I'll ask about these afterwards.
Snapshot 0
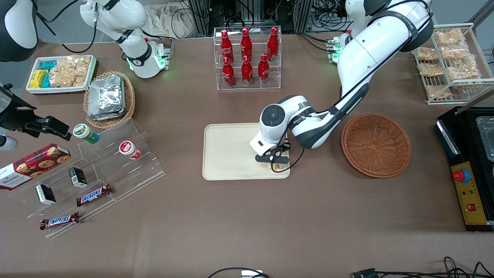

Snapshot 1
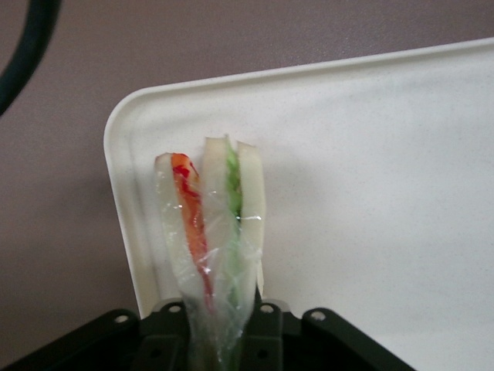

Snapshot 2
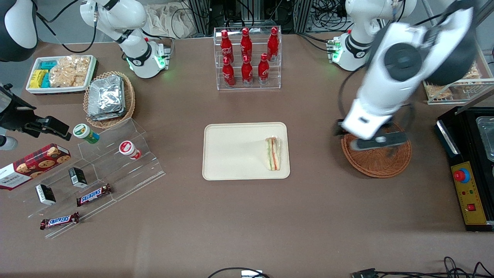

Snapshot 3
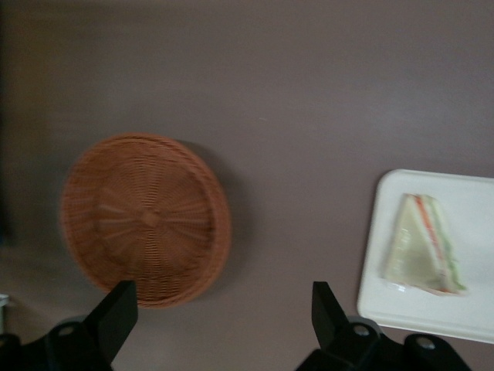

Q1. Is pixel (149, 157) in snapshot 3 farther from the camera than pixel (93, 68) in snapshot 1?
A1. Yes

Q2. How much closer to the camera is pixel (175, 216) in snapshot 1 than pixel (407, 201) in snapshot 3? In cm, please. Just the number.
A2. 32.1

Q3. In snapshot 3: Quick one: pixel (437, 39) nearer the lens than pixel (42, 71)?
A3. Yes

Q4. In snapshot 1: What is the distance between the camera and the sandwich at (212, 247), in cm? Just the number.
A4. 13.5

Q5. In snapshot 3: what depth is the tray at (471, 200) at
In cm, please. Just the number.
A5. 45.4

